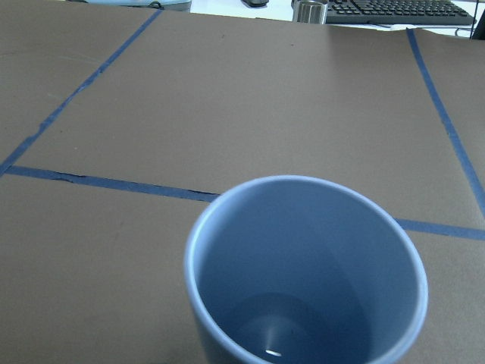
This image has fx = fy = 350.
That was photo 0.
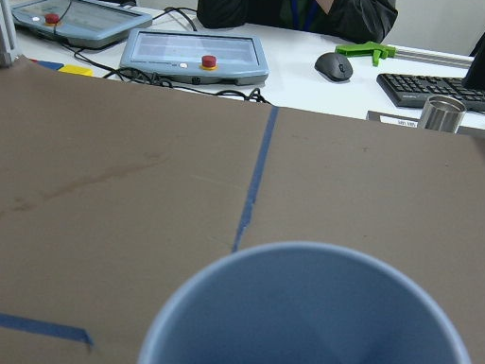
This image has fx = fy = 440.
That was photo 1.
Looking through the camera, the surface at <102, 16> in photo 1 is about 1059 mm away.
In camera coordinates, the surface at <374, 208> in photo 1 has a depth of 451 mm.
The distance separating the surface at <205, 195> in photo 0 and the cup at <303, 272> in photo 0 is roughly 127 mm.
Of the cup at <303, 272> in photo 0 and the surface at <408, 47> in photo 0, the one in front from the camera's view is the cup at <303, 272> in photo 0.
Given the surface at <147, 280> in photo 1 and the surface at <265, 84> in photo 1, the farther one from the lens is the surface at <265, 84> in photo 1.
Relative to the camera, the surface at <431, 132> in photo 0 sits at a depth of 359 mm.
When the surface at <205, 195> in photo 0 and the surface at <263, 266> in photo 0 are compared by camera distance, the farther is the surface at <205, 195> in photo 0.
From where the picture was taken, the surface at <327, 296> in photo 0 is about 176 mm away.
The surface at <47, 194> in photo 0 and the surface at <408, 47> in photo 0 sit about 507 mm from each other.
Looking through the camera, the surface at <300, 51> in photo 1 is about 1096 mm away.
